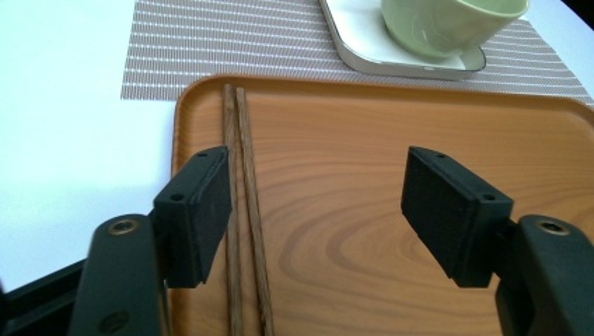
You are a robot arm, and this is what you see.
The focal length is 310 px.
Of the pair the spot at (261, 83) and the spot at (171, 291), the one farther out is the spot at (261, 83).
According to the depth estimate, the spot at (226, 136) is 18 centimeters from the camera.
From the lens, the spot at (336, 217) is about 17 centimeters away.
